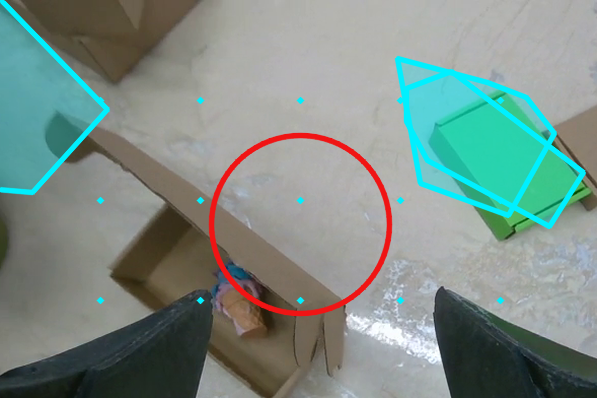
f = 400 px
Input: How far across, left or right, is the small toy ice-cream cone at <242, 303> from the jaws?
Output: 6.7 cm to the left, roughly.
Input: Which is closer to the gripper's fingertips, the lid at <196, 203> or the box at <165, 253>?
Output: The nearer one: the lid.
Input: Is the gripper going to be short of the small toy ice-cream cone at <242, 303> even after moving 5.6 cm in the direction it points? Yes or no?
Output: Yes
